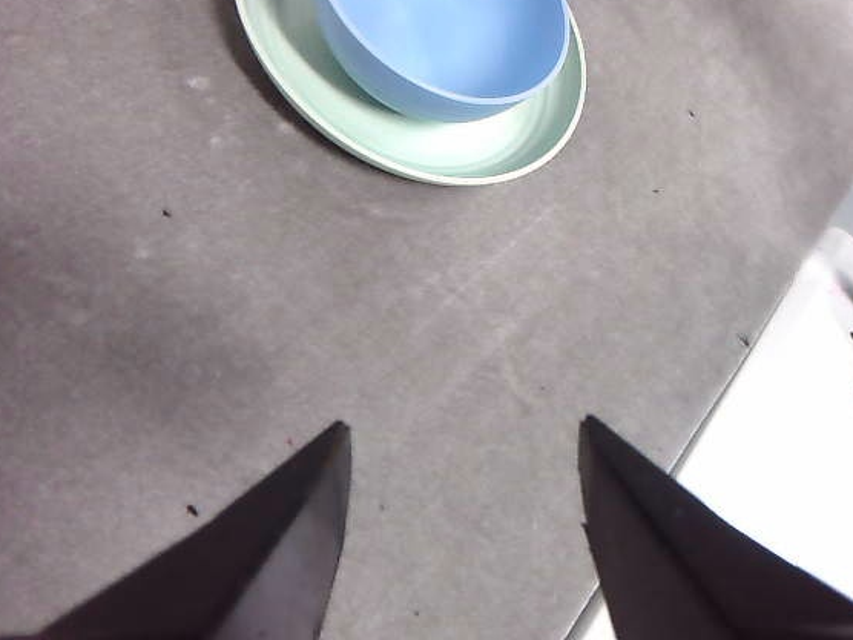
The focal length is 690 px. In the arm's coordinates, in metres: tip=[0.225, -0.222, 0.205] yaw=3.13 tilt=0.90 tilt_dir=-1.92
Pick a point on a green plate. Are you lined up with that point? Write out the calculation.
Green plate: pixel (502, 148)
Spot straight below the gripper: (289, 549)
Error right in the image ≈ 0.093 m
Error up in the image ≈ 0.211 m
Image right, in the arm's axes = (cos(yaw), sin(yaw)) = (cos(3.13), sin(3.13)) = (-1.000, 0.012)
Image up, in the arm's axes = (-sin(yaw), cos(yaw)) = (-0.012, -1.000)
Move = error right * image right + error up * image up = 0.093 * (-1.000, 0.012) + 0.211 * (-0.012, -1.000) = (-0.096, -0.210) m
New position = tip + move = (0.225, -0.222) + (-0.096, -0.210) = (0.129, -0.432) m
Length of the move = sqrt((-0.096)^2 + (-0.210)^2) = 0.231 m
Lined up (within 0.02 m)? 0.231 >= 0.02, so no
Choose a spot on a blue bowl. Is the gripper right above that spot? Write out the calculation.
Blue bowl: pixel (444, 9)
Spot straight below the gripper: (289, 549)
Error right in the image ≈ 0.053 m
Error up in the image ≈ 0.291 m
Image right, in the arm's axes = (cos(yaw), sin(yaw)) = (cos(3.13), sin(3.13)) = (-1.000, 0.012)
Image up, in the arm's axes = (-sin(yaw), cos(yaw)) = (-0.012, -1.000)
Move = error right * image right + error up * image up = 0.053 * (-1.000, 0.012) + 0.291 * (-0.012, -1.000) = (-0.056, -0.290) m
New position = tip + move = (0.225, -0.222) + (-0.056, -0.290) = (0.169, -0.512) m
Length of the move = sqrt((-0.056)^2 + (-0.290)^2) = 0.295 m
Lined up (within 0.02 m)? 0.295 >= 0.02, so no
